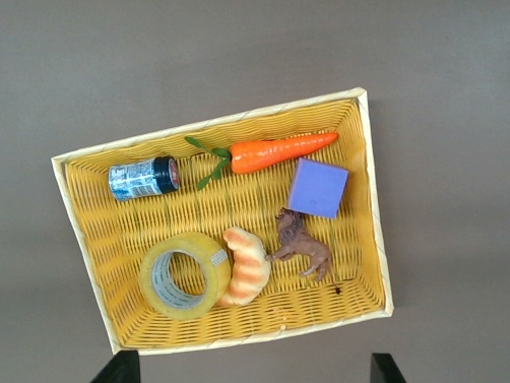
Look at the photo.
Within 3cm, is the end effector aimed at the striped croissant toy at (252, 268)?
No
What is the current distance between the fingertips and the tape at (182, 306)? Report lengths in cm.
It measures 39cm.
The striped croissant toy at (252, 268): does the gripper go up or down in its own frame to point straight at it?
Go down.
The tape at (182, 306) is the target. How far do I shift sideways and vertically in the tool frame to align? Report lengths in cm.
It's 12cm to the left and 10cm down.
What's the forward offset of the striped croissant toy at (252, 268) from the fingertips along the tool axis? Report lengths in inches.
About 14in.
